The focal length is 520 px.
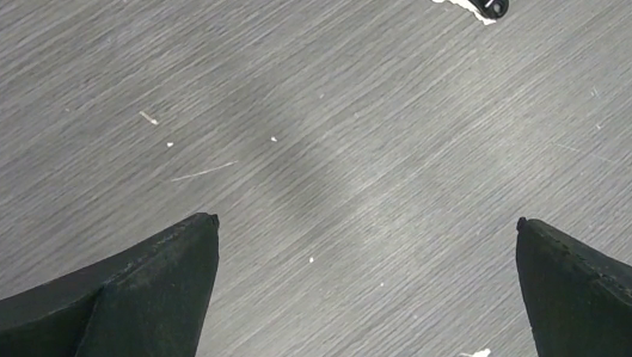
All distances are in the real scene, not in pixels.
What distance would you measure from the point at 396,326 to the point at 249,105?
15.8 centimetres

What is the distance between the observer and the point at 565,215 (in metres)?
0.321

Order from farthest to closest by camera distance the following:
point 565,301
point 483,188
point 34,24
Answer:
point 483,188 > point 34,24 > point 565,301

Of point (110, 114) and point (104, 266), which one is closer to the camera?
point (104, 266)

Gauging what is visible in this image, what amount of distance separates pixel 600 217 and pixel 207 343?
0.849ft

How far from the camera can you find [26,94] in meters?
0.282

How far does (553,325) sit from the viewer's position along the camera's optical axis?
113 mm

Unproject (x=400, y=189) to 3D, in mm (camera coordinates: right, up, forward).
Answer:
(52, -6, 308)

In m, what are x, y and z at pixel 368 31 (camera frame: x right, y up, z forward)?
(0.031, 0.086, 0.298)

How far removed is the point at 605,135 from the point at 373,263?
0.575 ft

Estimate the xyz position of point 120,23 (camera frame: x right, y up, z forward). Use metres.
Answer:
(-0.103, 0.083, 0.284)

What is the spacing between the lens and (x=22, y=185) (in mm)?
285

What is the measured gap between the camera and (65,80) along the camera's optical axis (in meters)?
0.283

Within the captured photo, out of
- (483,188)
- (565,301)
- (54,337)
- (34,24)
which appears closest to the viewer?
(54,337)

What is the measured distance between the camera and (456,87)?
0.307 metres

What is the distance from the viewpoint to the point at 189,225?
0.135 metres

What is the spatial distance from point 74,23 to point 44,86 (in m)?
0.036

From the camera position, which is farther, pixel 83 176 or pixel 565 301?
pixel 83 176

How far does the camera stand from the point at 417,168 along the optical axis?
12.13 inches

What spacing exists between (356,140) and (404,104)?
36 millimetres

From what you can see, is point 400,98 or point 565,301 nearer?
point 565,301

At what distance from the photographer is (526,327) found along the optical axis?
0.324m
